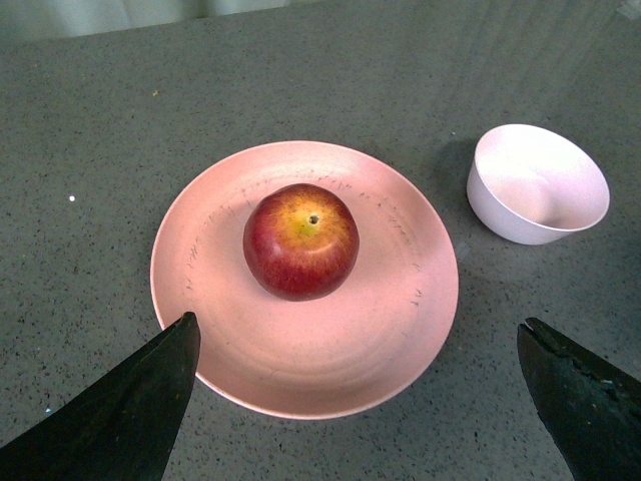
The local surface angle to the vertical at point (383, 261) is 88°.
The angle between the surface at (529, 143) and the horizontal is 70°.
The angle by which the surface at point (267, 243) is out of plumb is 42°.
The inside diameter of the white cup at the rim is 111 mm.
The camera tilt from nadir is 33°.
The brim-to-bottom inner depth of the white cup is 40 mm.
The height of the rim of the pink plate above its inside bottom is 26 mm.
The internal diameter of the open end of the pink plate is 212 mm.
